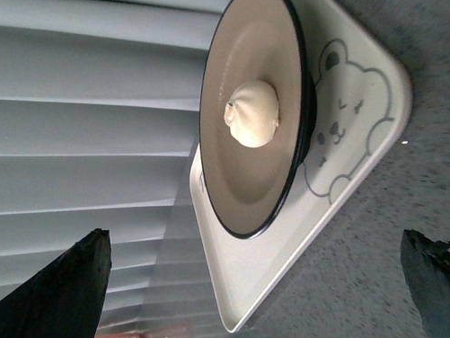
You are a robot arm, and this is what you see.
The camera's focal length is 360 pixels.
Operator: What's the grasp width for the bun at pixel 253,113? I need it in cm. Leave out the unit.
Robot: 4.8
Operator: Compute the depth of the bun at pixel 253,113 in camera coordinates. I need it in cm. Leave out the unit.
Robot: 30.4
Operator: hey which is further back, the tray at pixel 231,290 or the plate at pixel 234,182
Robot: tray
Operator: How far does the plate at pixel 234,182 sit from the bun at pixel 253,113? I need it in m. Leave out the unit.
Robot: 0.094
